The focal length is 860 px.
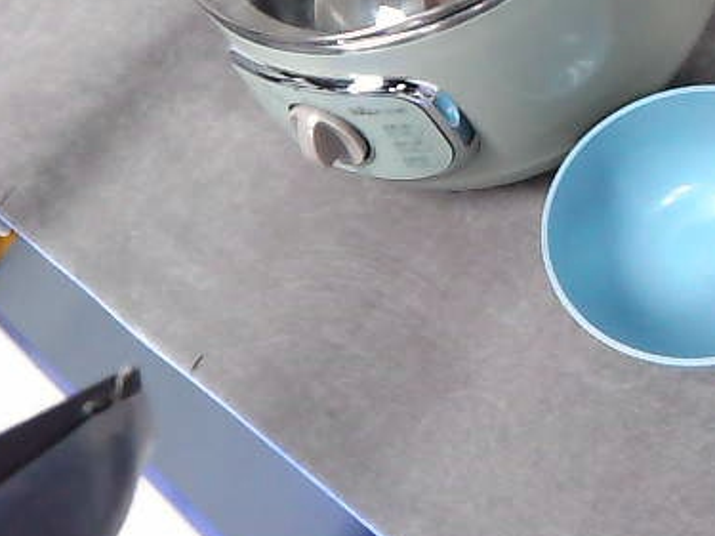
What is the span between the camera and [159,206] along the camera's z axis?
54.0 cm

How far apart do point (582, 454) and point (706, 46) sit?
212 mm

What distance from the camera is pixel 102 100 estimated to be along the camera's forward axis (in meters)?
0.604

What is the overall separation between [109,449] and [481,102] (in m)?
0.261

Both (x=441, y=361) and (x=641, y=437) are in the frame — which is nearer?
(x=641, y=437)

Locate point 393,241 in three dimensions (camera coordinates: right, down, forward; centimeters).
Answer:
(1.9, -1.4, 45.4)

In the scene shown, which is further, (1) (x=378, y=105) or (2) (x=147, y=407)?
(1) (x=378, y=105)

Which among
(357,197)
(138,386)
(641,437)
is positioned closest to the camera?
(138,386)

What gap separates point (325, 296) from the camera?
0.460 meters

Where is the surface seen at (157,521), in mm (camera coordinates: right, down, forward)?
(-100, 128, 458)

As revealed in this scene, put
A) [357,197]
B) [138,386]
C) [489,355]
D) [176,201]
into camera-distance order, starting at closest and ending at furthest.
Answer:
[138,386] < [489,355] < [357,197] < [176,201]

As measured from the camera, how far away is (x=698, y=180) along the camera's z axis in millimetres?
368

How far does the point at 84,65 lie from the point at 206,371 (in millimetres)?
274

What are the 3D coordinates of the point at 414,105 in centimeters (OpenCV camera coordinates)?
(2.3, -6.6, 34.7)

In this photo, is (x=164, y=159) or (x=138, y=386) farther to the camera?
(x=164, y=159)

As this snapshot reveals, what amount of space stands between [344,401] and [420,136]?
0.467ft

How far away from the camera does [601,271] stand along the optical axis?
366 millimetres

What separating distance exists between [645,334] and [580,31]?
0.126 metres

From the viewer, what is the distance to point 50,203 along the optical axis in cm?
58.4

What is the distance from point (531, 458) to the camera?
0.376 meters

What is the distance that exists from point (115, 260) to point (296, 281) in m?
0.130

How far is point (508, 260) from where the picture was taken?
418 mm

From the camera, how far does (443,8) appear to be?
1.021 ft
